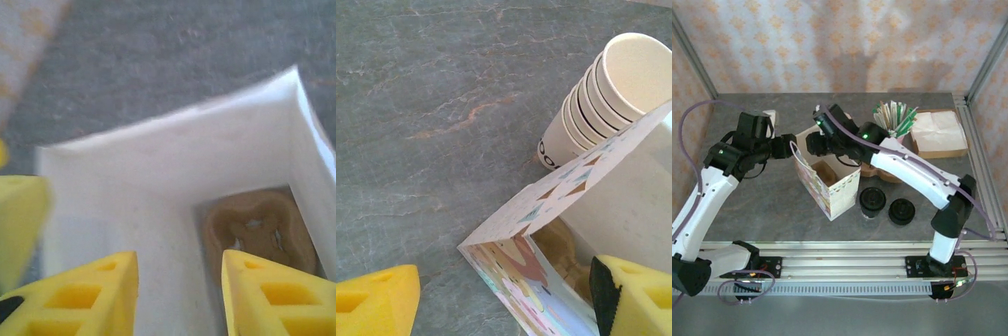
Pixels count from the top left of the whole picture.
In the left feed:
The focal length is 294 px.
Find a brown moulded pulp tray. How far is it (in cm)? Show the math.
Pixel: (258, 227)
Edge pixels: (203, 243), (306, 229)
Span in pixels = √((306 − 203)² + (243 − 229)²) = 104 px
Actual span ≈ 10.6 cm
Depth = focal length × actual span / span in pixels = 294 × 10.6 / 104 = 30.0 cm
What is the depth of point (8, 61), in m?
0.553
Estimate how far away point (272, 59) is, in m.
0.402
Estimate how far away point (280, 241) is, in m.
0.308
